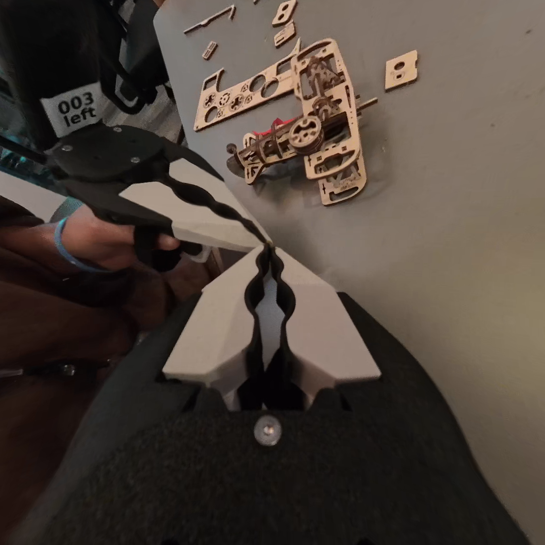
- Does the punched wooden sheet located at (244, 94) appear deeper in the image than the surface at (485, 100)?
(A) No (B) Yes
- B
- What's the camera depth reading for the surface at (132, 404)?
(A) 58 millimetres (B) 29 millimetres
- A
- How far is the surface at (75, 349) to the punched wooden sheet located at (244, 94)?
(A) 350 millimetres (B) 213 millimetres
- A
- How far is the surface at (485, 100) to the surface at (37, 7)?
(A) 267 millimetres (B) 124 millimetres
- A
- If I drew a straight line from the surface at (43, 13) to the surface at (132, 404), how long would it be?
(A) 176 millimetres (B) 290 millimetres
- A
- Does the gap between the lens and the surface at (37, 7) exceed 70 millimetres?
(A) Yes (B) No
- A
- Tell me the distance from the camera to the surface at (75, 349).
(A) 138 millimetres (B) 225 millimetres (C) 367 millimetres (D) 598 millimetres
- B
